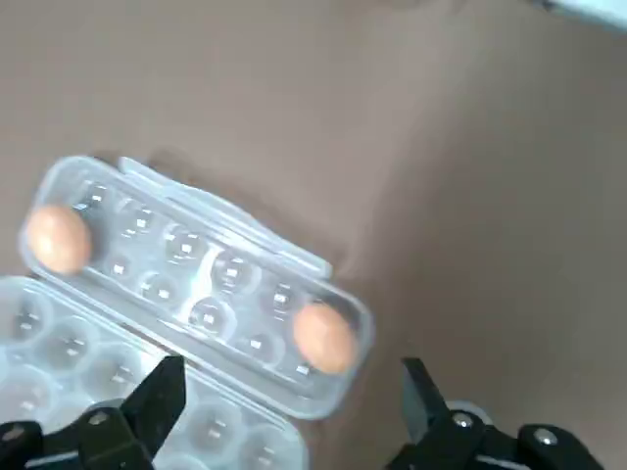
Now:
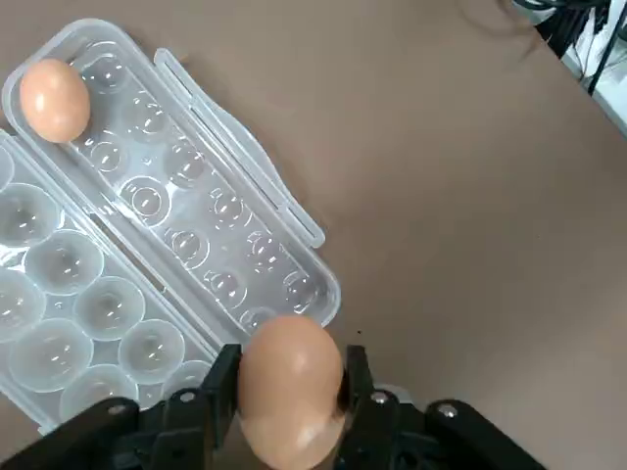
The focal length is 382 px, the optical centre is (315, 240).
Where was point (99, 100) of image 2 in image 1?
[96, 221]
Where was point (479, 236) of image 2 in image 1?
[497, 201]
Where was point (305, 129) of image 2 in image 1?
[277, 171]
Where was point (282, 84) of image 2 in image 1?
[241, 140]
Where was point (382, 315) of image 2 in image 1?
[427, 321]
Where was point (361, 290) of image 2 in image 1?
[395, 302]
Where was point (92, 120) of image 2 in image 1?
[97, 240]
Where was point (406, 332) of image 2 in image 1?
[459, 329]
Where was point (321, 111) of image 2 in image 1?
[285, 147]
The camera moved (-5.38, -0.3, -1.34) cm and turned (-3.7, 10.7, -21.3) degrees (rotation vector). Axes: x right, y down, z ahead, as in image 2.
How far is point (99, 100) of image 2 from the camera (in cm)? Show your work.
Same point in image 1: (96, 221)
Lens distortion: small
Without the rotation = (96, 221) rotated by (3.7, -10.7, 21.3) degrees = (18, 88)
Parallax in x = 18 - 99 = -81 px
Pixels from centre = 18 - 315 = -297 px
Depth = (focal length × move right - pixels from centre × move ahead) / parallax = (382 × (-5.38) - (-297) × (-1.34)) / (-81) = (-2055.16 - 397.98) / (-81) = -2453.14 / (-81) = 30.3 cm
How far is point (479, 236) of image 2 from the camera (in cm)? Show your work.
Same point in image 1: (497, 201)
Lens distortion: small
Without the rotation = (497, 201) rotated by (3.7, -10.7, 21.3) degrees = (423, 232)
Parallax in x = 423 - 479 = -56 px
Pixels from centre = 423 - 315 = 108 px
Depth = (focal length × move right - pixels from centre × move ahead) / parallax = (382 × (-5.38) - 108 × (-1.34)) / (-56) = (-2055.16 - (-144.72)) / (-56) = -1910.44 / (-56) = 34.1 cm
